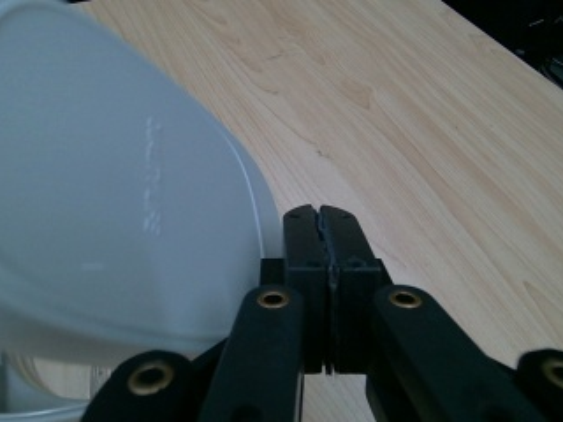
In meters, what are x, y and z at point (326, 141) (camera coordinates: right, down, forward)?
(0.034, -0.053, 0.292)

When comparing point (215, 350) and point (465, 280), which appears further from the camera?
point (465, 280)

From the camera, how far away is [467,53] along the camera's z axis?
373 millimetres

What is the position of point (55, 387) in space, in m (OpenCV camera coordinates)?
(-0.111, 0.087, 0.187)

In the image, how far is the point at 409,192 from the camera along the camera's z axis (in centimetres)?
26.8

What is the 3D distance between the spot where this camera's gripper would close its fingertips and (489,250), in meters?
0.182

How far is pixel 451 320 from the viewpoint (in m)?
0.063

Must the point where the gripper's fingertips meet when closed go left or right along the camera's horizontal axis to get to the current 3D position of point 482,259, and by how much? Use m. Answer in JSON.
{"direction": "right", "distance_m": 0.118}

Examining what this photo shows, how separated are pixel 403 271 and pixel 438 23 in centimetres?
30.5

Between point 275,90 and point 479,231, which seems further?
point 275,90

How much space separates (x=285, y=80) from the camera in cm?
33.2

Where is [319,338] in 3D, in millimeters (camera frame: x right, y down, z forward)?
(8, 27, 81)

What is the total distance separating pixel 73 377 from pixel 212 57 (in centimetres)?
27.5

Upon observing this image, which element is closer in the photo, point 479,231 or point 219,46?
point 479,231

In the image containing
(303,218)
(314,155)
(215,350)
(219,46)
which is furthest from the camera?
(219,46)

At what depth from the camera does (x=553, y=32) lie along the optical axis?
4.650 ft

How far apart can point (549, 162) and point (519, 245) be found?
3.61 inches

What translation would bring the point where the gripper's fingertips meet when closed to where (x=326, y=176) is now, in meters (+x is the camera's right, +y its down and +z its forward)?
(0.022, -0.031, 0.160)

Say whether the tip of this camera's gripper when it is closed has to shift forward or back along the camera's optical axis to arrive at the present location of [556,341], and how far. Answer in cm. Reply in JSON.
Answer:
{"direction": "forward", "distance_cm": 10.0}

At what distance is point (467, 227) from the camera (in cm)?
25.4

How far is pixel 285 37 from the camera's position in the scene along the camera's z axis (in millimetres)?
370

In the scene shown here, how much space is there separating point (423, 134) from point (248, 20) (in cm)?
21.2

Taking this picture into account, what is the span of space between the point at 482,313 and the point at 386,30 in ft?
0.976

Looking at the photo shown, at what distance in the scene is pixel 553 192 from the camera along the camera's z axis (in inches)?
10.83

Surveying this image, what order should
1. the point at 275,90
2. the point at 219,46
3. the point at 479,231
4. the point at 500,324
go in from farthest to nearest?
the point at 219,46, the point at 275,90, the point at 479,231, the point at 500,324

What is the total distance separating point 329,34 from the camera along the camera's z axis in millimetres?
379

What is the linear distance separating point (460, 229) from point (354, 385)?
0.413 ft
